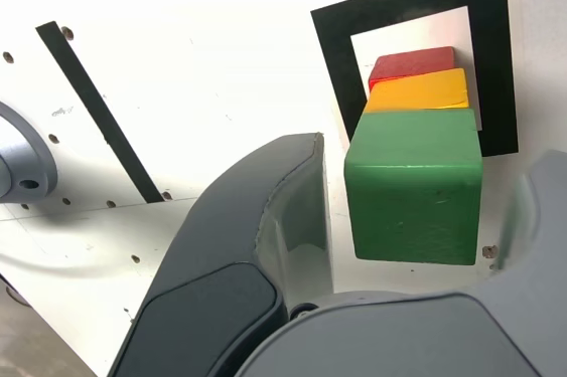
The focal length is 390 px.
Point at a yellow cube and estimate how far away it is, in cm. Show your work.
Position in the image: (418, 90)
Opposite edges: (371, 92), (466, 88)
Span in pixels = √((466 − 371)² + (92 − 88)²) = 95 px
True span ≈ 3.9 cm
Distance = focal length × true span / span in pixels = 390 × 3.9 / 95 = 16.0 cm
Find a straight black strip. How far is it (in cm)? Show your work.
Position in the image: (97, 103)
Opposite edges: (45, 24), (156, 201)
Span in pixels = √((156 − 45)² + (201 − 24)²) = 209 px
True span ≈ 14.9 cm
Distance = focal length × true span / span in pixels = 390 × 14.9 / 209 = 27.8 cm
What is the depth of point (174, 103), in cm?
27.0
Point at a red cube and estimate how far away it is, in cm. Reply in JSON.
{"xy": [414, 65], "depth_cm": 19.1}
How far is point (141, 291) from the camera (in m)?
0.413
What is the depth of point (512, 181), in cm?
23.9
